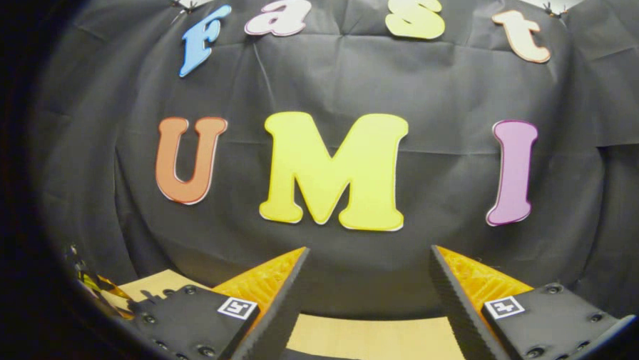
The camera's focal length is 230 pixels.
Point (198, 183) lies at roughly 69.1 centimeters from the camera.
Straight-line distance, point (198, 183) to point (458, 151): 79.0 centimeters.
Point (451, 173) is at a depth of 50.5 centimeters.
